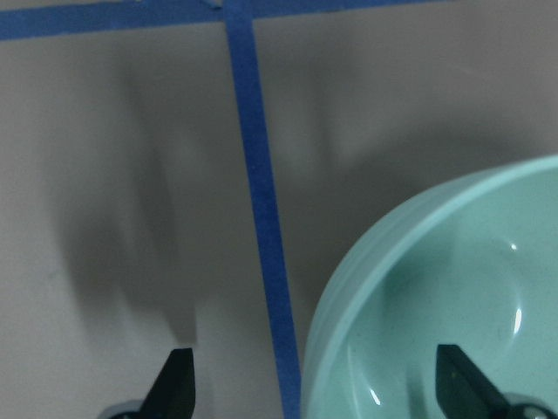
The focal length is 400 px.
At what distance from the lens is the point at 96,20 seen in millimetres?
142

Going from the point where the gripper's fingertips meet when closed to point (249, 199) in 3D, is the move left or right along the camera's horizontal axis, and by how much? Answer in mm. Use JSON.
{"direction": "left", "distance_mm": 25}

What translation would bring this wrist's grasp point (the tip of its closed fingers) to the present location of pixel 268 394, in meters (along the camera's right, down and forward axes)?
(-0.018, 0.022, 0.016)

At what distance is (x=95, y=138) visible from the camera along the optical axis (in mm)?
148

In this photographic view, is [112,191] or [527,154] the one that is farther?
[527,154]

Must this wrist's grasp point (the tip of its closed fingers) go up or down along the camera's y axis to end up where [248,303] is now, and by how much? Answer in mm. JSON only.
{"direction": "up", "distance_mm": 19}

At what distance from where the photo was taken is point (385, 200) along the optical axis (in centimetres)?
17.1

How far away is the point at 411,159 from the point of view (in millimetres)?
169

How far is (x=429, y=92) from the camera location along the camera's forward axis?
0.166 m

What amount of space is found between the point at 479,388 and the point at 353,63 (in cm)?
12.1

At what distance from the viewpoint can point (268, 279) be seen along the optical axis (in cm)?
16.8

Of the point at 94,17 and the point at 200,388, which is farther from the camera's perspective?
the point at 200,388

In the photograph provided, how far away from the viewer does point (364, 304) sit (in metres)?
0.167

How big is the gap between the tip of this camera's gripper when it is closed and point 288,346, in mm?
17

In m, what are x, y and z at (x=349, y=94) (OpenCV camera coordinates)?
(0.027, -0.046, 0.161)

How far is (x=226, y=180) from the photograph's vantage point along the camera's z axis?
159 millimetres

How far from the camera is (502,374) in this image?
0.576ft

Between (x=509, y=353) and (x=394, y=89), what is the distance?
0.406 ft

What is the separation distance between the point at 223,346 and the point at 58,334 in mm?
64

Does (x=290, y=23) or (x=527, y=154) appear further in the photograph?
(x=527, y=154)

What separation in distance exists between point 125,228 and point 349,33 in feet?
0.375

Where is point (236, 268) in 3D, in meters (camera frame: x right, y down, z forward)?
(-0.018, 0.023, 0.165)

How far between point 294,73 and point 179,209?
0.226 ft

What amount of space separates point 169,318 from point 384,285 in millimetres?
89

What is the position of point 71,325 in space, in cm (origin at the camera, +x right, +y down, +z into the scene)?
(-8.2, 4.4, 15.8)
